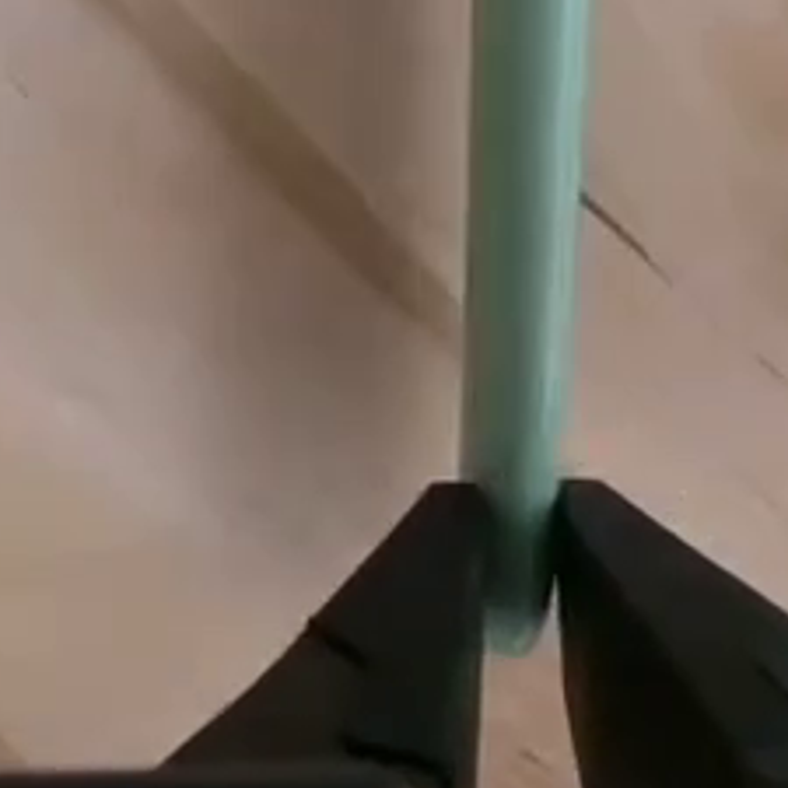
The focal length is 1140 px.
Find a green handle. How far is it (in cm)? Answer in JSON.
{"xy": [527, 183], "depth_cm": 10.3}
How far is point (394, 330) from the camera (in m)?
0.12
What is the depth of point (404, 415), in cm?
12.8
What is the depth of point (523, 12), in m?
0.10
